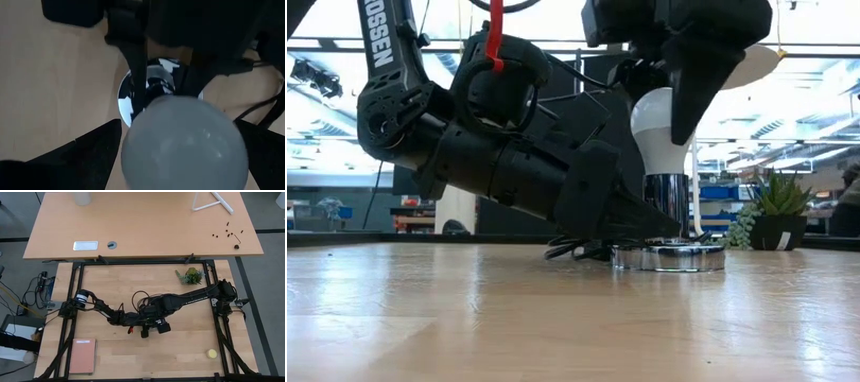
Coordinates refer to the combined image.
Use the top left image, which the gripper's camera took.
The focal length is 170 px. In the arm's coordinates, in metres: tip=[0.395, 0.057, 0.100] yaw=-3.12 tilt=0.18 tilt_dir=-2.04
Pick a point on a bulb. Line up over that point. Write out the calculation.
Bulb: at (184, 142)
Where the gripper would land: (177, 125)
Error right in the image: about -0.004 m
Error up in the image: about 0.006 m (measured parallel to the ground, though from here the point appears below the landing spot)
Image right, in the arm's axes = (cos(yaw), sin(yaw)) = (cos(-3.12), sin(-3.12)) = (-1.000, -0.022)
Image up, in the arm's axes = (-sin(yaw), cos(yaw)) = (0.022, -1.000)
Move = error right * image right + error up * image up = -0.004 * (-1.000, -0.022) + 0.006 * (0.022, -1.000) = (0.004, -0.006) m
New position = tip + move = (0.395, 0.057) + (0.004, -0.006) = (0.399, 0.051) m
Distance to move = sqrt(0.004^2 + (-0.006)^2) = 0.007 m
Lined up before moving (within 0.02 m)? 0.007 < 0.02, so yes
